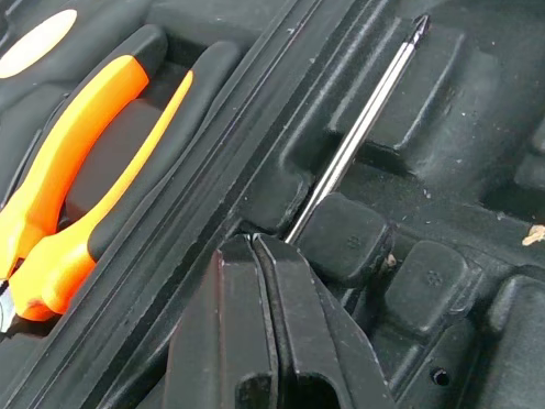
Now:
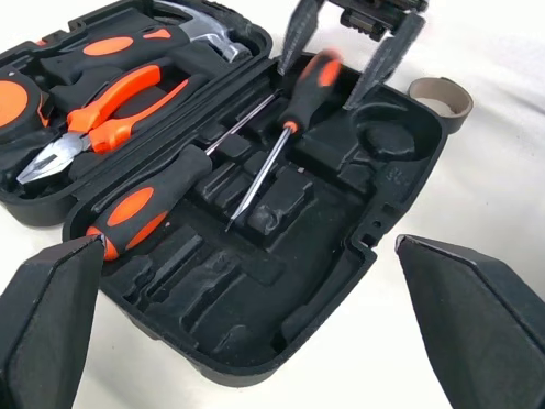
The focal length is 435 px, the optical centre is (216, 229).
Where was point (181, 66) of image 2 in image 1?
[182, 33]
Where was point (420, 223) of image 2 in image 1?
out of view
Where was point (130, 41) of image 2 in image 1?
[72, 16]
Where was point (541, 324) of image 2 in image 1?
on the gripper
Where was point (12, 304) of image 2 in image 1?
on the gripper
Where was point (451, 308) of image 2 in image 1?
on the gripper
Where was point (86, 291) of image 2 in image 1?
on the gripper
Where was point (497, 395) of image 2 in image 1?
on the gripper
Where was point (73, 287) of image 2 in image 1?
on the gripper
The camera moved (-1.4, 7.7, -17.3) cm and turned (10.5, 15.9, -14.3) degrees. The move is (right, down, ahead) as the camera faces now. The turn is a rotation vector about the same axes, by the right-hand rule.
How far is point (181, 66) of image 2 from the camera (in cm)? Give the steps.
Same point in image 1: (182, 33)
Lens distortion: small
Corrected for the turn = (182, 33) rotated by (-10.5, -15.9, 14.3) degrees = (102, 99)
Shift in x = 102 - 181 = -79 px
Pixels from centre = 102 - 216 = -114 px
Depth = (focal length * move right - pixels from centre * move ahead) / shift = (435 * (-1.4) - (-114) * (-17.3)) / (-79) = (-609 - 1972.2) / (-79) = -2581.2 / (-79) = 32.7 cm
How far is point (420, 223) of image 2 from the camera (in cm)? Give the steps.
Same point in image 1: out of view, so can't triangulate
Depth: about 27.8 cm
